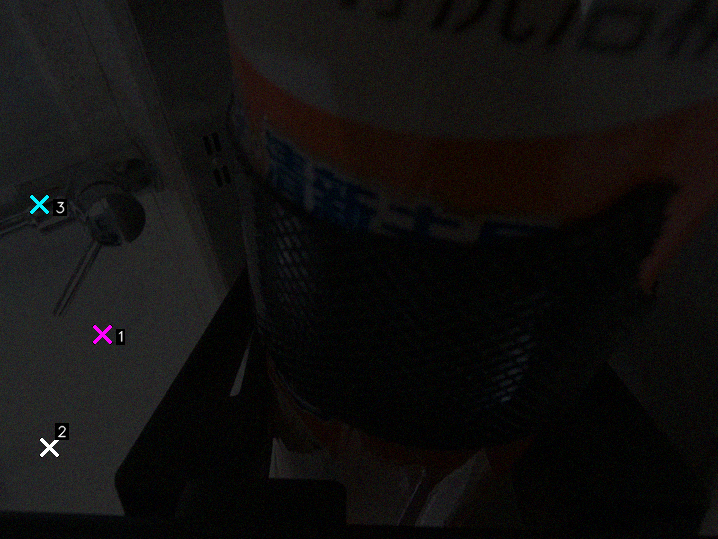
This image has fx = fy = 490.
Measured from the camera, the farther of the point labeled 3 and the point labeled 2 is the point labeled 2.
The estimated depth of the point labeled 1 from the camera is fifty-three centimetres.
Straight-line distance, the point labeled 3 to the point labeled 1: twenty-one centimetres.
